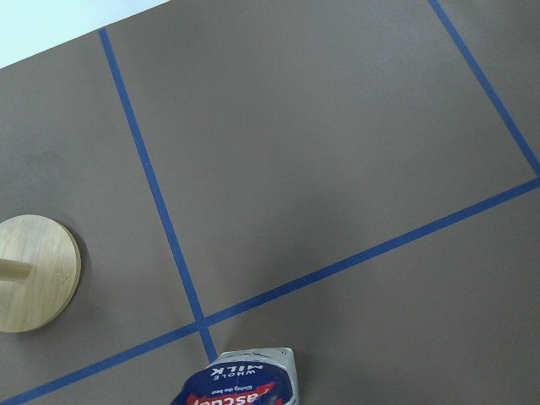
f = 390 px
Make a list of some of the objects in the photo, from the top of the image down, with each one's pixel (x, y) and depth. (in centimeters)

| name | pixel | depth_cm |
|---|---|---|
| round wooden paper towel holder | [40, 261] | 43.0 |
| milk carton | [256, 376] | 26.2 |

